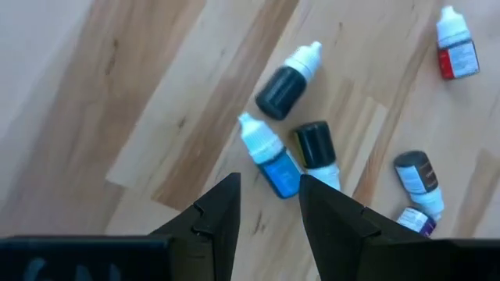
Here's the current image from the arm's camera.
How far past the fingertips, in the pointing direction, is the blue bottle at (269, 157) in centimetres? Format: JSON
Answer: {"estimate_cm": 2.1}
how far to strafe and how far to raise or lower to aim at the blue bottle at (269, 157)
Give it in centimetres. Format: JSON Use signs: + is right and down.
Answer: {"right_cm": -0.1, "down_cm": -0.5}
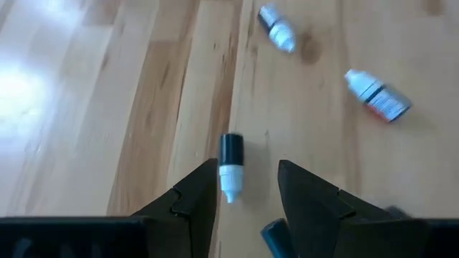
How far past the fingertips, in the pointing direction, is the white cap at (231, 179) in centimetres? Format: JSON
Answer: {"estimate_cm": 4.6}
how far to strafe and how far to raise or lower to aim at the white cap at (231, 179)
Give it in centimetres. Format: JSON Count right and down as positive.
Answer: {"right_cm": -1.0, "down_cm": 3.3}
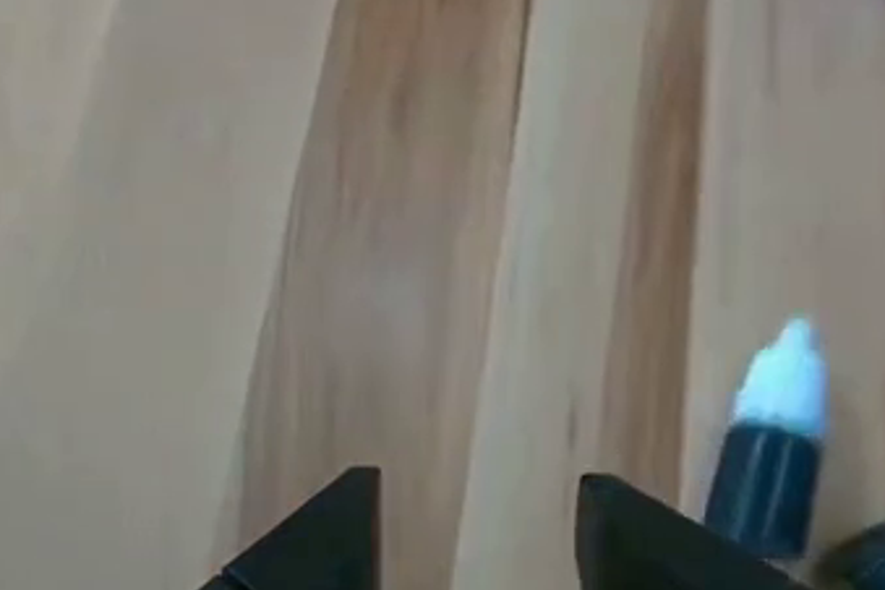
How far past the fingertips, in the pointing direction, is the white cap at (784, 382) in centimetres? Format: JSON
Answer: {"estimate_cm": 6.2}
